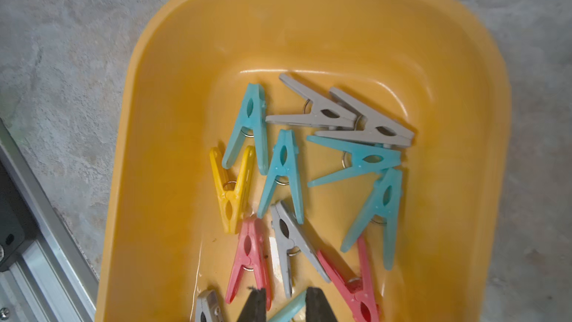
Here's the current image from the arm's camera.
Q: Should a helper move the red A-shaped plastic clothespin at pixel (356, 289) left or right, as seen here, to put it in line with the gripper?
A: left
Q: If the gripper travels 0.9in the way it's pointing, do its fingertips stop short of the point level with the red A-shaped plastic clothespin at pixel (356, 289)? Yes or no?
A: Yes
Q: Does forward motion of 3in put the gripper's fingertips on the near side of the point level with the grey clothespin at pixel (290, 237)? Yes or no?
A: No
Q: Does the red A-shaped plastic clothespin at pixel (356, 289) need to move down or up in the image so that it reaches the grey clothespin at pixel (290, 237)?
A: up
